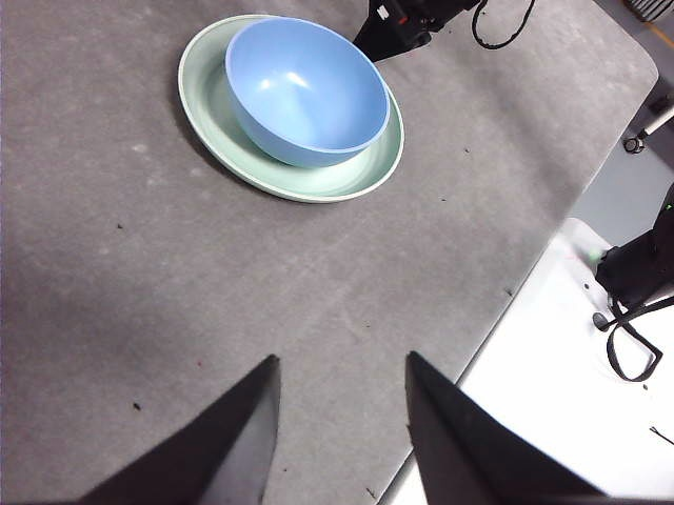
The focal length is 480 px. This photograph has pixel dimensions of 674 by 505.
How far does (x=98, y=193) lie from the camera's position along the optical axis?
1.097 feet

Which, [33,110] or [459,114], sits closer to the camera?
[33,110]

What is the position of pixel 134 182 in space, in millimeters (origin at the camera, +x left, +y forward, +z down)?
(153, 348, -51)

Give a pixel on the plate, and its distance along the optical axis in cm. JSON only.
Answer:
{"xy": [285, 179], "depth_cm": 39.9}

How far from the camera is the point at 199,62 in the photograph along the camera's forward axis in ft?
1.31

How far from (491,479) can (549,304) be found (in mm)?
420

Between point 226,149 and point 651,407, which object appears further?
point 651,407

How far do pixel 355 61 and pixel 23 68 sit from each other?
26.3 cm

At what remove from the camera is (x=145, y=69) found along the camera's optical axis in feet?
1.31

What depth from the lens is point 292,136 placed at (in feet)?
1.39

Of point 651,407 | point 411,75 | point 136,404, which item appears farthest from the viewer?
point 411,75

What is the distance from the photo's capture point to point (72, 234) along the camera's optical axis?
0.32m

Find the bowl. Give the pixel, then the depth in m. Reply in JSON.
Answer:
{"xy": [306, 88], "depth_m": 0.449}

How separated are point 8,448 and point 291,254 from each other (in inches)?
8.24

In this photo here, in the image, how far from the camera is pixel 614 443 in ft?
1.34

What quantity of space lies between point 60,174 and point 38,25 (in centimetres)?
14.3

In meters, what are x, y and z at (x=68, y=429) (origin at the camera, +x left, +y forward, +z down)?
(0.155, 0.269, 0.099)

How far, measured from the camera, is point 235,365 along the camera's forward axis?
12.56 inches

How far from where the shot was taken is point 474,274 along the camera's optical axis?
43.5 centimetres
